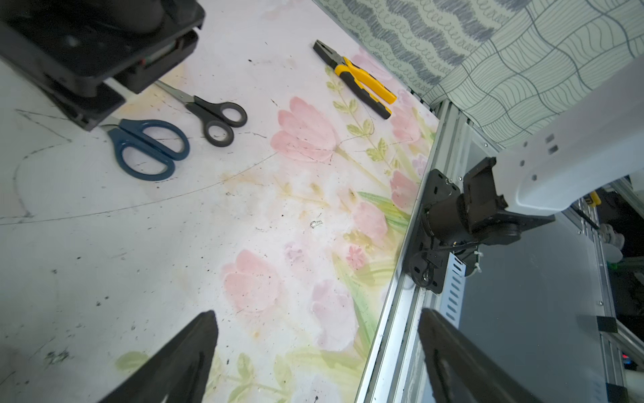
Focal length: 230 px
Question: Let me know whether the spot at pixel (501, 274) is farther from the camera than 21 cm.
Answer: yes

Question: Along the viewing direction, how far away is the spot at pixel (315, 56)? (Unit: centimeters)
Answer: about 39 cm

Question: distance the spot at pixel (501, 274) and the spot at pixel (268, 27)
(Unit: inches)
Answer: about 22 in

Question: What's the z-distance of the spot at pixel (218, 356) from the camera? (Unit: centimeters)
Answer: about 22 cm

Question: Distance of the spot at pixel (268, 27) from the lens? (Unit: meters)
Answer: about 0.36 m

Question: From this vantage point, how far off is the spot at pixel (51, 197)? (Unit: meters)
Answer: about 0.20 m

